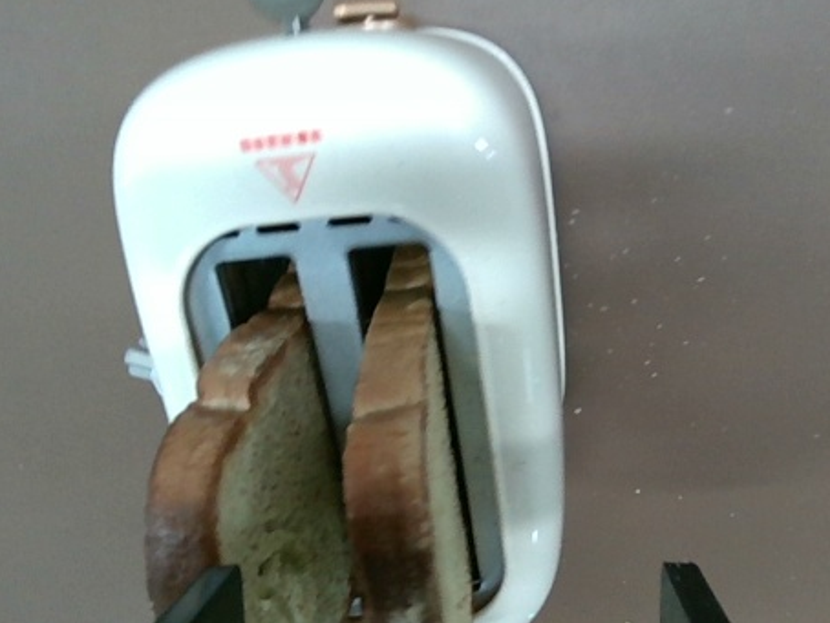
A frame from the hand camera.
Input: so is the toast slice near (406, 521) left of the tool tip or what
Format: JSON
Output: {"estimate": true}
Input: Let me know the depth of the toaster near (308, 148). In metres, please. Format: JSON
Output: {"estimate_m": 0.196}
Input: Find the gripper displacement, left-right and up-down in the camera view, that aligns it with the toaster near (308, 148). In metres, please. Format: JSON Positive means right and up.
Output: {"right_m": -0.043, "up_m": 0.104}
